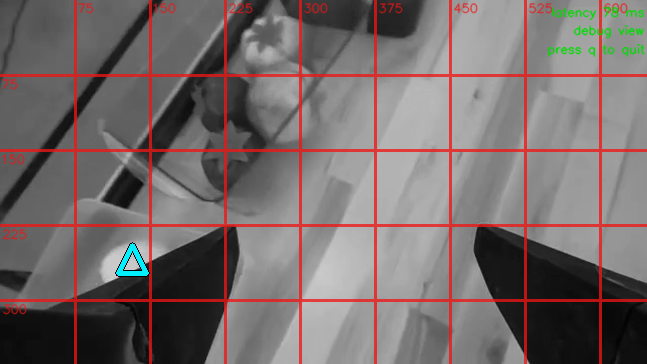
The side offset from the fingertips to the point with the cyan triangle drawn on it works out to 189 mm left.
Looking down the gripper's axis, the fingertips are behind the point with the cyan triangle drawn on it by 161 mm.
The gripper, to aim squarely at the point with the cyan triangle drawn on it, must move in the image down.
